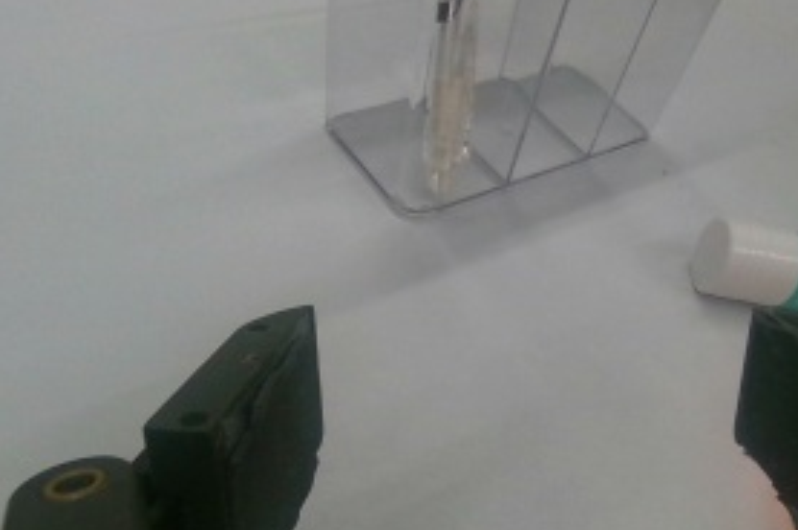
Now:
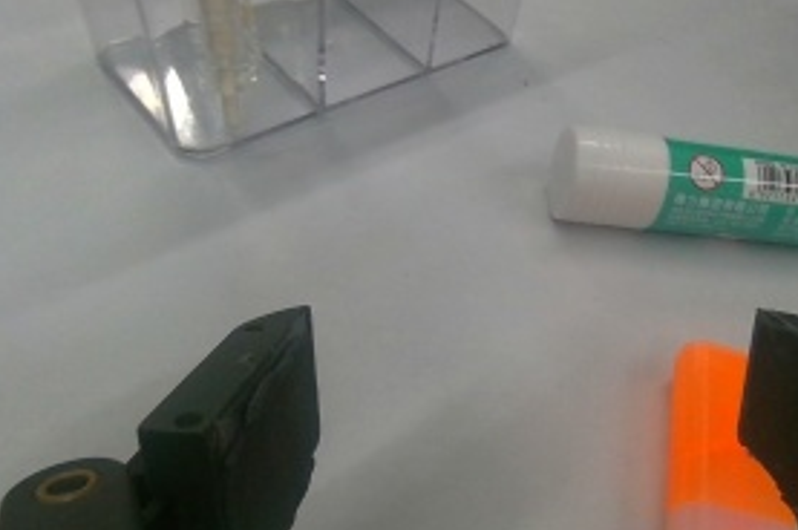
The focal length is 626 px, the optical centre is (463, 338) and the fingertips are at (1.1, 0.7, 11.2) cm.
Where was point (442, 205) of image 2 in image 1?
[606, 273]
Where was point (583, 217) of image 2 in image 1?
[724, 292]
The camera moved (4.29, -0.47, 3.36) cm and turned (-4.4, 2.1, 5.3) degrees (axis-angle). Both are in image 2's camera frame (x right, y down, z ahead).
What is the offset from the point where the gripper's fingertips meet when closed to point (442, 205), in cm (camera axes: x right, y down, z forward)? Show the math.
Same point in image 1: (606, 273)
Lens distortion: small
Corrected for the turn = (606, 273) rotated by (4.4, -2.1, -5.3) degrees = (575, 213)
Shift in x = 575 − 442 = 133 px
Pixels from centre = 575 − 463 = 112 px
Depth = (focal length × move right − pixels from centre × move ahead) / shift = (626 × 4.29 − 112 × 3.36) / 133 = (2685.54 − 376.32) / 133 = 2309.22 / 133 = 17.4 cm
Right of the camera = (x − centre x) × depth / focal length = (442 − 463) × 17.4 / 626 = -0.6 cm
Down from the camera = (y − centre y) × depth / focal length = (205 − 338) × 17.4 / 626 = -3.7 cm
Offset = (right, down, depth) − fingertips = (-0.6, -3.7, 17.4) − (1.1, 0.7, 11.2) = (-1.7, -4.4, 6.2) cm
Between the fingers? no
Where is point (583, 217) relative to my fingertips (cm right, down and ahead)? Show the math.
Same point in image 1: (724, 292)
Lens distortion: small
Corrected for the turn = (724, 292) rotated by (4.4, -2.1, -5.3) degrees = (692, 222)
Shift in x = 692 − 583 = 109 px
Pixels from centre = 692 − 463 = 229 px
Depth = (focal length × move right − pixels from centre × move ahead) / shift = (626 × 4.29 − 229 × 3.36) / 109 = (2685.54 − 769.44) / 109 = 1916.1 / 109 = 17.6 cm
Right of the camera = (x − centre x) × depth / focal length = (583 − 463) × 17.6 / 626 = 3.4 cm
Down from the camera = (y − centre y) × depth / focal length = (217 − 338) × 17.6 / 626 = -3.4 cm
Offset = (right, down, depth) − fingertips = (3.4, -3.4, 17.6) − (1.1, 0.7, 11.2) = (2.3, -4.1, 6.4) cm
Between the fingers? no
